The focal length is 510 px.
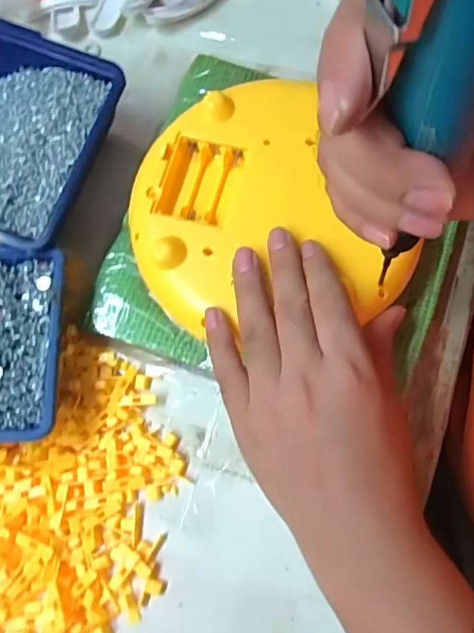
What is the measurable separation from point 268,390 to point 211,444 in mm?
92

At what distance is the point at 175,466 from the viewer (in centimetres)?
32.2

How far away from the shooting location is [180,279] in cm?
30.4

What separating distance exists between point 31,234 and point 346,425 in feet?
0.755

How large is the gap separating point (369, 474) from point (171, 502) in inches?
5.48

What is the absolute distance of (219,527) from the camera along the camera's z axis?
0.313 m

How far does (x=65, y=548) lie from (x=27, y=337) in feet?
0.424

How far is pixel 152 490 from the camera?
1.053 ft

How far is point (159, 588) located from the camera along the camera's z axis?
12.01 inches

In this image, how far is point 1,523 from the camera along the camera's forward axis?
0.309m

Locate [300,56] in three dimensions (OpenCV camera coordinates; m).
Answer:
(0.053, -0.202, 0.403)

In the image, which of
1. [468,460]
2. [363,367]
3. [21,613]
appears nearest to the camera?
[363,367]

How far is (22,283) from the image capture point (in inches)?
13.16

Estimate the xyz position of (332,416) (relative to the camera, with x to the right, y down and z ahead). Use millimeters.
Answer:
(47, 48, 238)

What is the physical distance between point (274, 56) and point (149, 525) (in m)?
0.356

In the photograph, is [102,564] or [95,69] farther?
[95,69]

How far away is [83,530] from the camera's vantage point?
0.316 meters

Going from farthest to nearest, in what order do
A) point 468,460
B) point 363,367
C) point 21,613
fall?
point 468,460 > point 21,613 > point 363,367

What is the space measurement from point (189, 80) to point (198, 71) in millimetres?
10

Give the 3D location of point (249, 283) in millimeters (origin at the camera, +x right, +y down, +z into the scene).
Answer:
(9, -17, 282)

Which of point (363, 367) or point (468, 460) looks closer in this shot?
point (363, 367)

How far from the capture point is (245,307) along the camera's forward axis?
10.83 inches

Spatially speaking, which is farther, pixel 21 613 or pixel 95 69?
pixel 95 69
